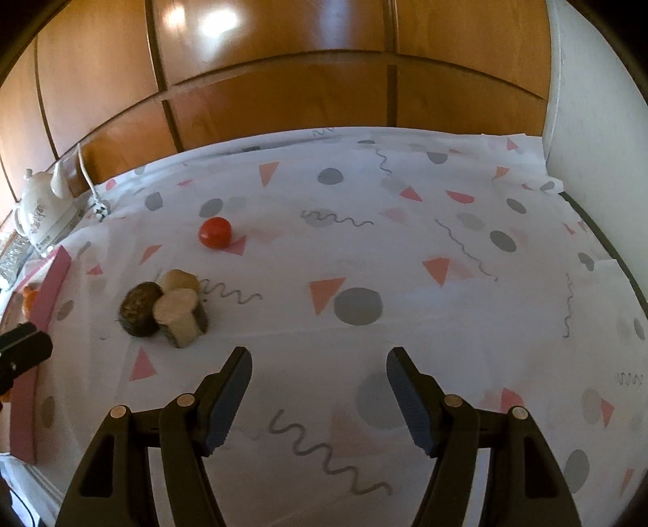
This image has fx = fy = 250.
**Question:** What distance is the spot at [440, 425] from the camera at?
A. 0.035 m
B. 0.063 m
C. 0.112 m
**Answer:** B

**Question:** Which is farther from the spot the photo was taken from, the dark round fruit at [140, 309] or the red tomato at [215, 232]?
A. the dark round fruit
B. the red tomato
**Answer:** B

**Question:** Estimate the distance between the camera and the spot at [143, 150].
A. 0.187 m
B. 0.350 m
**Answer:** B

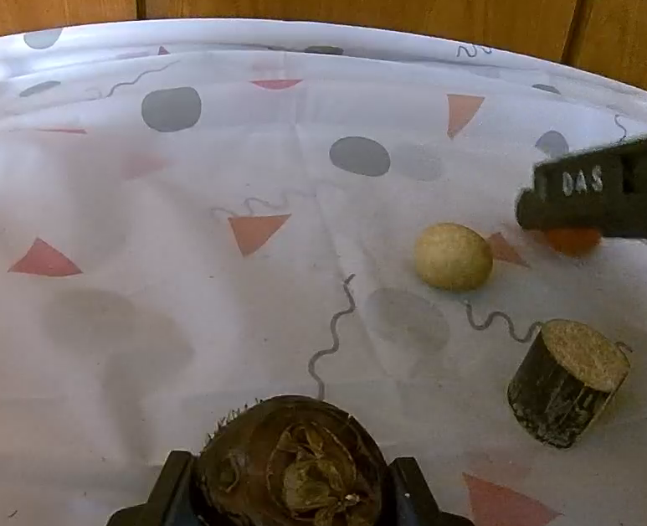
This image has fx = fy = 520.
**Question:** What distance is the tan ball at [453, 257] from the camera at?
A. 0.178 m
B. 0.358 m
C. 0.253 m
**Answer:** A

**Question:** Which is farther from the spot the photo was taken from, the spot at [551, 172] or the brown husky fruit at [291, 491]?
A. the spot at [551, 172]
B. the brown husky fruit at [291, 491]
**Answer:** A

**Question:** Estimate the distance between the camera and the spot at [309, 328].
A. 0.098 m
B. 0.159 m
**Answer:** B

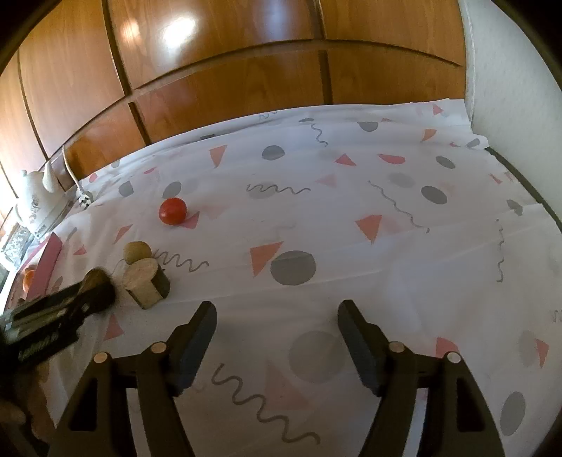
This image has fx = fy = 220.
**Question:** What distance is the dark brown fruit at [100, 281] from the camera at?
A. 0.133 m
B. 0.289 m
C. 0.028 m
D. 0.061 m
**Answer:** A

**Question:** Which is farther from the spot the photo was taken from, the patterned tablecloth at [351, 229] or the spot at [122, 161]?
A. the patterned tablecloth at [351, 229]
B. the spot at [122, 161]
**Answer:** B

**Question:** Estimate the distance between the camera and the spot at [406, 198].
A. 0.085 m
B. 0.175 m
**Answer:** B

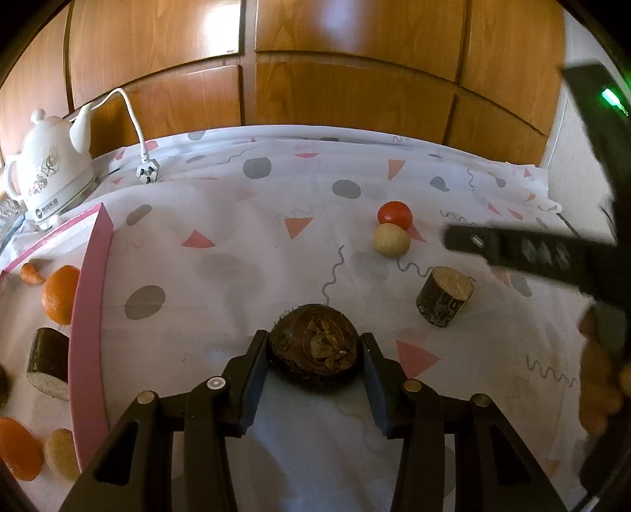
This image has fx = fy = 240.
**Question:** What distance is the red tomato at [394, 214] from the camera at?
A. 0.190 m
B. 0.125 m
**Answer:** A

**Question:** Which is farther from the spot the photo was taken from, the spot at [502, 145] or the beige round fruit at [391, 240]?
A. the spot at [502, 145]
B. the beige round fruit at [391, 240]
**Answer:** A

**Question:** Estimate the distance between the camera and the spot at [462, 344].
A. 0.125 m
B. 0.082 m
**Answer:** A

